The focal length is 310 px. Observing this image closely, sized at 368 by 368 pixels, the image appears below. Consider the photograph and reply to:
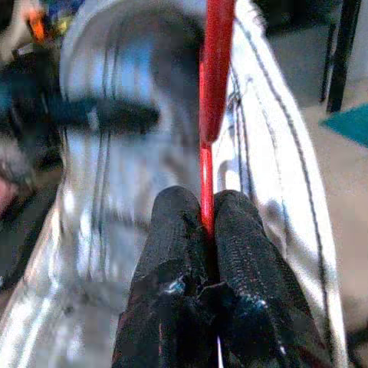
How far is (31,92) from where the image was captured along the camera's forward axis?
178 millimetres

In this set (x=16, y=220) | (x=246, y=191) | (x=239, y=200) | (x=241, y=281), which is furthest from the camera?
(x=16, y=220)

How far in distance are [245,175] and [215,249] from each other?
5.2 cm

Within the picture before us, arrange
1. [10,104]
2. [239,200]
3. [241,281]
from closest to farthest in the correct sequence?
1. [241,281]
2. [239,200]
3. [10,104]

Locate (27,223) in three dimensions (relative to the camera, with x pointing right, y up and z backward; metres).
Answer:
(-0.429, -0.108, -0.845)

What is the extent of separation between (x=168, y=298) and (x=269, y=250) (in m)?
0.03

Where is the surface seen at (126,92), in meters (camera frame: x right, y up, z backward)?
(-0.034, 0.054, -0.180)

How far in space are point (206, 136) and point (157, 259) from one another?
0.03 m

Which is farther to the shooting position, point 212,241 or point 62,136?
point 62,136

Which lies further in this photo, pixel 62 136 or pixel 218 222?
pixel 62 136

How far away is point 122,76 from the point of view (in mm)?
179

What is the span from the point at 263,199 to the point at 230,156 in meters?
0.02

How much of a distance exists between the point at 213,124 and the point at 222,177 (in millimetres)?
57

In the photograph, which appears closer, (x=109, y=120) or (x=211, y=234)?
(x=211, y=234)

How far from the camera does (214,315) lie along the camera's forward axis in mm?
61

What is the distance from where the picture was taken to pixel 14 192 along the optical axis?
34.02 inches

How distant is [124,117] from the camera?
18.2 cm

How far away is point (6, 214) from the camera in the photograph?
2.814 feet

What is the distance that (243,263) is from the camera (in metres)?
0.06

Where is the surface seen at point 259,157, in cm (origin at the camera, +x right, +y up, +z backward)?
(2.9, 1.0, -11.7)

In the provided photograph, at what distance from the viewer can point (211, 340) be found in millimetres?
61

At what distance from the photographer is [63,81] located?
0.607 ft
